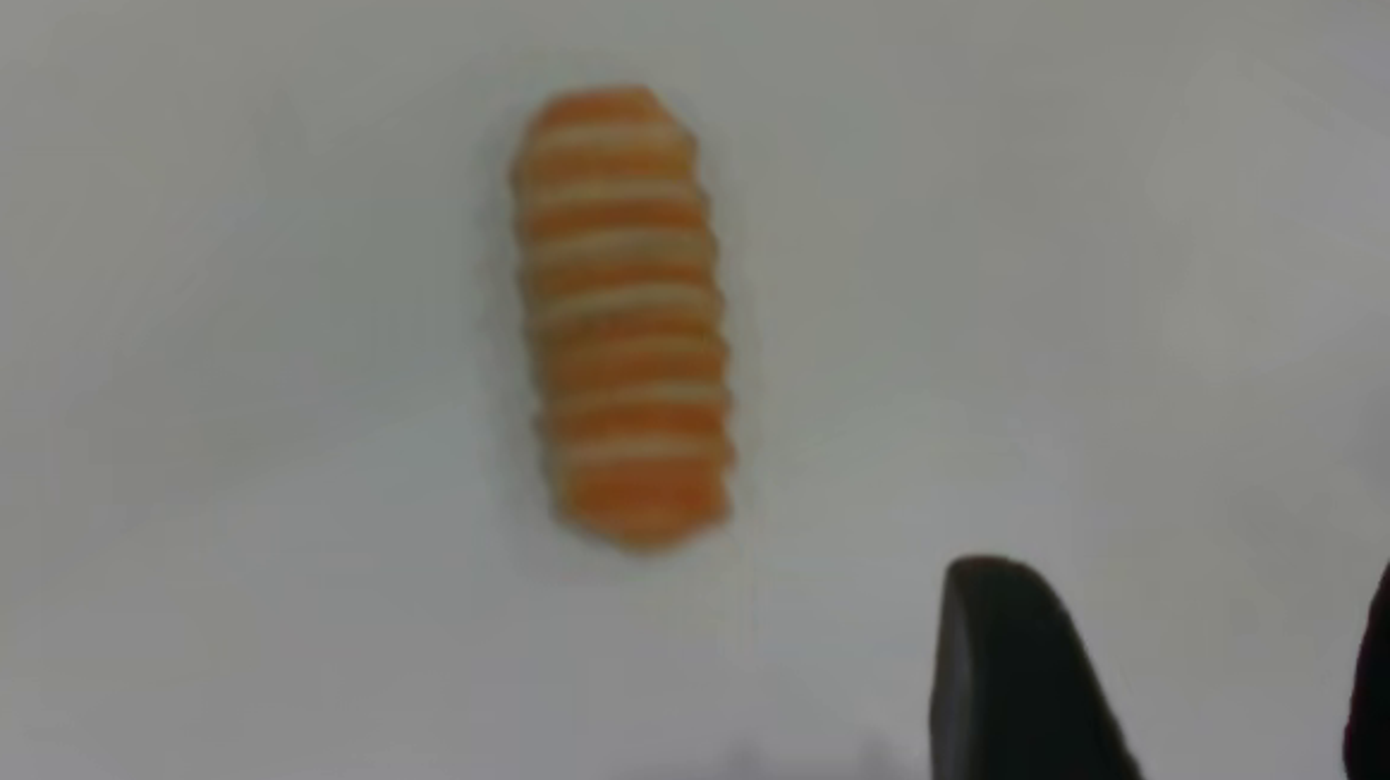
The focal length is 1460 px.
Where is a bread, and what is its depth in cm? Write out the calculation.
Position in the image: (620, 317)
Endpoints: (593, 90), (656, 548)
Size in the image = √((656 - 593)² + (548 - 90)²) = 462 px
Physical size ≈ 15.3 cm
Distance from the camera = focal length · physical size / size in the image = 1460 · 15.3 / 462 = 48.4 cm
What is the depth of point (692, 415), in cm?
43.9
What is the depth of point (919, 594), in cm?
45.3
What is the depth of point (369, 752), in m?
0.459
